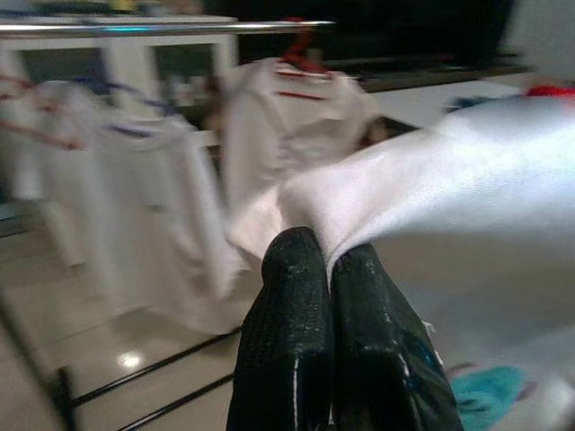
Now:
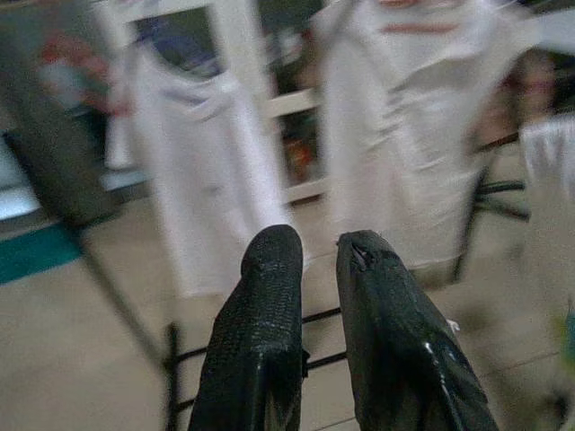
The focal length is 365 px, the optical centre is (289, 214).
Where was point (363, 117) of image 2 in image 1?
[263, 156]
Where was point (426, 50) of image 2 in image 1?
[310, 111]
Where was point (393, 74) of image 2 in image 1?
[284, 126]
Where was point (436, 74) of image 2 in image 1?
[317, 128]
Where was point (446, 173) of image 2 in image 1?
hidden
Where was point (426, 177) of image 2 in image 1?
hidden
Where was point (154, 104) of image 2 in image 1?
[94, 137]
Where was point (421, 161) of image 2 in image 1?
hidden
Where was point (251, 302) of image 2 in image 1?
on the gripper
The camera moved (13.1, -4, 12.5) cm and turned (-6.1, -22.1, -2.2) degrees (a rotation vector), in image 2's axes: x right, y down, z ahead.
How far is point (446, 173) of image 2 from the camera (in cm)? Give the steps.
In image 1: hidden, so can't triangulate
Depth ≈ 65.6 cm
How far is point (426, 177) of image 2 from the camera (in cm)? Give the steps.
In image 1: hidden, so can't triangulate
Depth ≈ 69.1 cm
